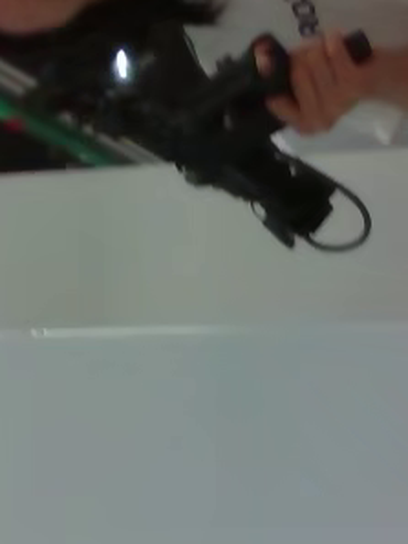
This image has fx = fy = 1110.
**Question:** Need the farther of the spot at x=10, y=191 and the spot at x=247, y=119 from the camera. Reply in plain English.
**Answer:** My answer is the spot at x=10, y=191.

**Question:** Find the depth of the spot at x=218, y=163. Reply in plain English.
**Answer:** The camera is 90.7 centimetres from the spot at x=218, y=163.

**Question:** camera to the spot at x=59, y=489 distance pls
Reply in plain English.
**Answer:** Somewhere near 85.2 centimetres.

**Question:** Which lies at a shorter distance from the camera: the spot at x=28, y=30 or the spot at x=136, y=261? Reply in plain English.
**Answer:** I'd say the spot at x=28, y=30.

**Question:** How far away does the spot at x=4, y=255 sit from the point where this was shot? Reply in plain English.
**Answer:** Approximately 199.0 centimetres.

